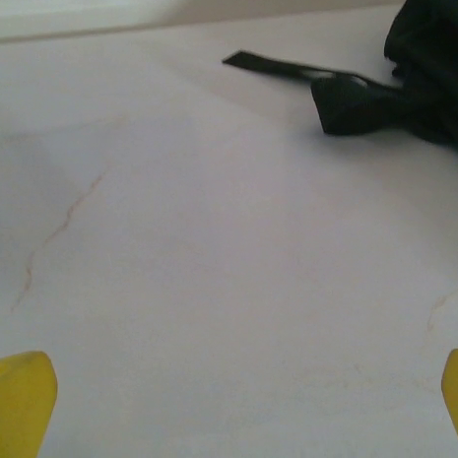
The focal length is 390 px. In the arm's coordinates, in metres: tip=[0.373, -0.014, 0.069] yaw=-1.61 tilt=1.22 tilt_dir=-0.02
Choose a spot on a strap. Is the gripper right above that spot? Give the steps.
Strap: at (299, 69)
Spot straight below the gripper: (255, 438)
Error right in the image ≈ 0.042 m
Error up in the image ≈ 0.256 m
Image right, in the arm's axes = (cos(yaw), sin(yaw)) = (cos(-1.61), sin(-1.61)) = (-0.039, -0.999)
Image up, in the arm's axes = (-sin(yaw), cos(yaw)) = (0.999, -0.039)
Move = error right × image right + error up × image up = 0.042 × (-0.039, -0.999) + 0.256 × (0.999, -0.039) = (0.254, -0.052) m
New position = tip + move = (0.373, -0.014) + (0.254, -0.052) = (0.627, -0.066) m
Length of the move = √(0.254² + (-0.052)²) = 0.259 m
Lined up (within 0.02 m)? 0.259 ≥ 0.02, so no
